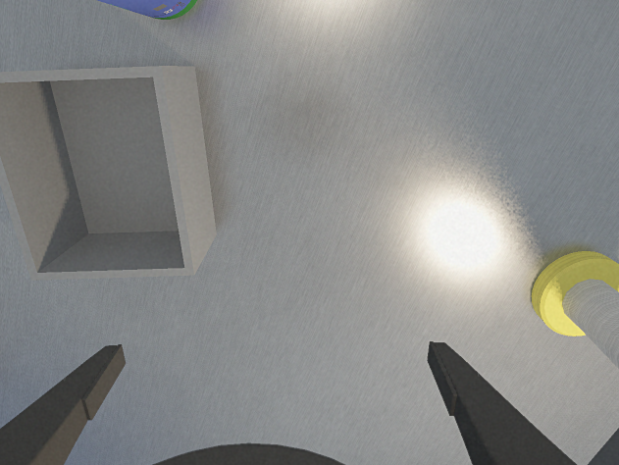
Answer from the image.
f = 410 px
> I'd like the distance from the camera to the bin seen at (105, 171). Give it in cm. Use a full sentence.
The depth at the bin seen at (105, 171) is 37.4 centimetres.
> Depth estimate for the spot at pixel (211, 126), please. Give it in cm. Use a full sentence.
In this image, the depth of the spot at pixel (211, 126) is roughly 36.2 centimetres.
> what is distance of the spot at pixel (185, 209) to the camera
Give it in cm. Use a full sentence.
The spot at pixel (185, 209) sits 30.7 centimetres from the camera.
